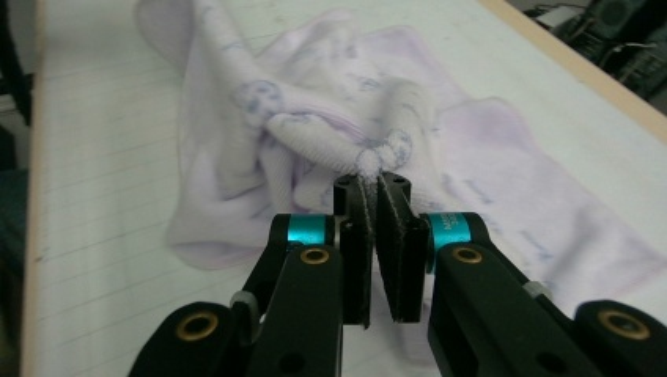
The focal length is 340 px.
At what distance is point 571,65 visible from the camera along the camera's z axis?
1.251 feet

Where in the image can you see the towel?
[315,132]

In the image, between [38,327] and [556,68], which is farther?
[556,68]

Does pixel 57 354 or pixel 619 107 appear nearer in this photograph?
pixel 57 354

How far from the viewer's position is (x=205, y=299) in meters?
0.21

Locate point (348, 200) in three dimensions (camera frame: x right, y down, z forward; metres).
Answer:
(0.004, 0.003, 0.095)

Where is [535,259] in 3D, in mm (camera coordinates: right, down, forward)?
(141, 50, 237)

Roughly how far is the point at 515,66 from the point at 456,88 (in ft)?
0.29

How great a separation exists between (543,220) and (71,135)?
1.248ft

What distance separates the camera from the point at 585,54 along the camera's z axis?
1411mm

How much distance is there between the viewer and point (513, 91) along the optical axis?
0.34 metres

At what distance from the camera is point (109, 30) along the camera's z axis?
366 mm

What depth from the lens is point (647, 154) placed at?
30.6cm

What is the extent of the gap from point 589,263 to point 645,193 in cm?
9.9

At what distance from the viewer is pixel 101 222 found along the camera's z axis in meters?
0.24

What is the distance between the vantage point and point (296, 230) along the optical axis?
0.276ft

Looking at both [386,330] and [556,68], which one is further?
[556,68]

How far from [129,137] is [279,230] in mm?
255
